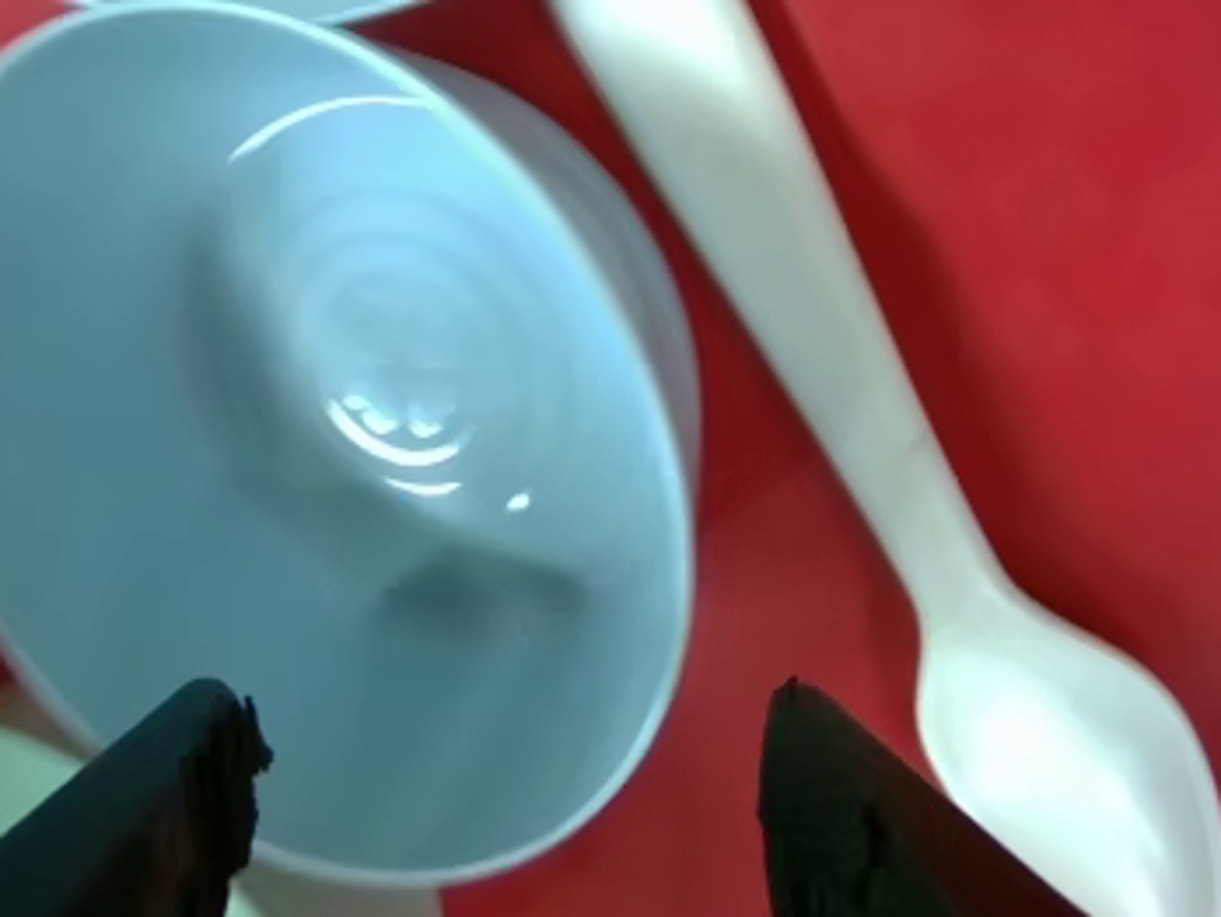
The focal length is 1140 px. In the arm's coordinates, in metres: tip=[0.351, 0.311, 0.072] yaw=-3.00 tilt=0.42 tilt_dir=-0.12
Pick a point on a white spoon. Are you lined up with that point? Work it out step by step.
White spoon: pixel (862, 442)
Going straight down, the gripper lands at: (719, 405)
Error right in the picture ~ 0.020 m
Error up in the picture ~ 0.001 m
Picture right, in the arm's axes = (cos(yaw), sin(yaw)) = (cos(-3.00), sin(-3.00)) = (-0.990, -0.141)
Picture up, in the arm's axes = (-sin(yaw), cos(yaw)) = (0.141, -0.990)
Move = error right * picture right + error up * picture up = 0.020 * (-0.990, -0.141) + 0.001 * (0.141, -0.990) = (-0.020, -0.004) m
Target = tip + move = (0.351, 0.311) + (-0.020, -0.004) = (0.331, 0.307) m
Length of the move = sqrt((-0.020)**2 + (-0.004)**2) = 0.02040 m
Lined up (within 0.02 m)? 0.02040 >= 0.02, so no
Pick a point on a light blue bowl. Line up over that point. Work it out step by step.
Light blue bowl: pixel (285, 407)
Going straight down, the gripper lands at: (719, 405)
Error right in the picture ~ -0.075 m
Error up in the picture ~ -0.014 m
Picture right, in the arm's axes = (cos(yaw), sin(yaw)) = (cos(-3.00), sin(-3.00)) = (-0.990, -0.141)
Picture up, in the arm's axes = (-sin(yaw), cos(yaw)) = (0.141, -0.990)
Move = error right * picture right + error up * picture up = -0.075 * (-0.990, -0.141) + (-0.014) * (0.141, -0.990) = (0.072, 0.024) m
Target = tip + move = (0.351, 0.311) + (0.072, 0.024) = (0.423, 0.335) m
Length of the move = sqrt(0.072**2 + 0.024**2) = 0.076 m
Lined up before the move (within 0.02 m)? 0.076 >= 0.02, so no
